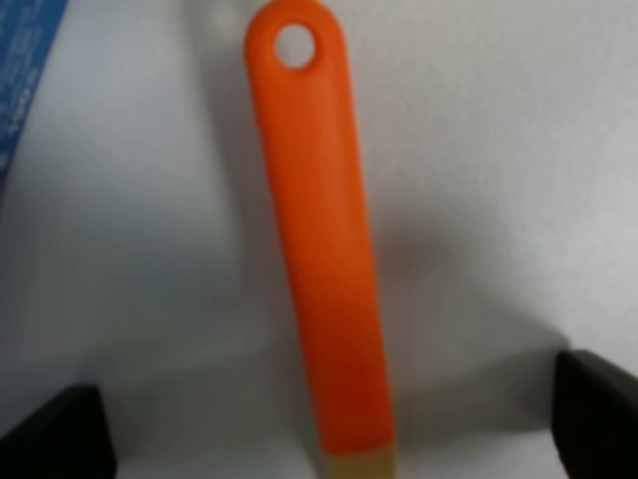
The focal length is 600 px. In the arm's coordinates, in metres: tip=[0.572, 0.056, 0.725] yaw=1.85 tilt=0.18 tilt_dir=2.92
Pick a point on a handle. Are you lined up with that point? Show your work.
Handle: at (325, 250)
Spot straight below the gripper: (341, 390)
Error right in the picture ≈ -0.005 m
Error up in the picture ≈ 0.035 m
Picture right, in the arm's axes = (cos(yaw), sin(yaw)) = (cos(1.85), sin(1.85)) = (-0.276, 0.961)
Picture up, in the arm's axes = (-sin(yaw), cos(yaw)) = (-0.961, -0.276)
Move = error right × picture right + error up × picture up = -0.005 × (-0.276, 0.961) + 0.035 × (-0.961, -0.276) = (-0.032, -0.014) m
Target = tip + move = (0.572, 0.056) + (-0.032, -0.014) = (0.540, 0.042) m
Length of the move = √((-0.032)² + (-0.014)²) = 0.035 m
Lined up (within 0.02 m)? 0.035 ≥ 0.02, so no
